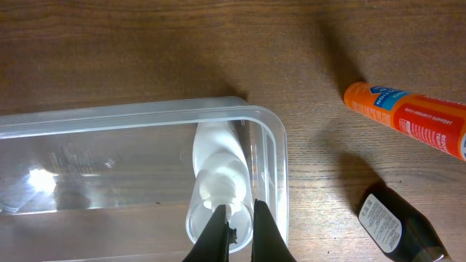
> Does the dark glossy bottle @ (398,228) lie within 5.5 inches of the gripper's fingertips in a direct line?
no
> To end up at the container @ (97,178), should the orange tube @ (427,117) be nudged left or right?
left
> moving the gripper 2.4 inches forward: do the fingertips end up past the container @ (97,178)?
no
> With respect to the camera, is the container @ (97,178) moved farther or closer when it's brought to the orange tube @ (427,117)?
closer
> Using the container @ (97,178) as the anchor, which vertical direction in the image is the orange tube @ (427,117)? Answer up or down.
up
